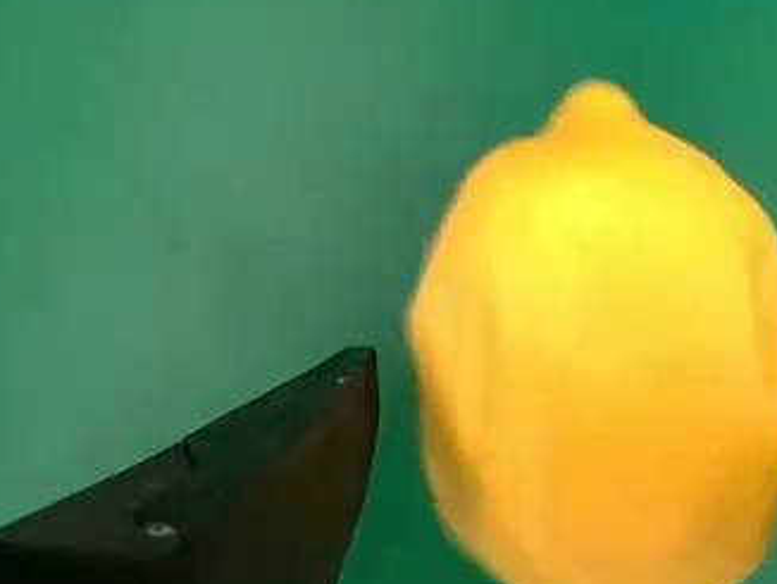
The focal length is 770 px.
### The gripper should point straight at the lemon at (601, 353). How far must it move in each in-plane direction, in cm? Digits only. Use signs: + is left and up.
-0.2, +1.3

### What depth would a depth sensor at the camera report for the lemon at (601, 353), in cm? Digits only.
9.1

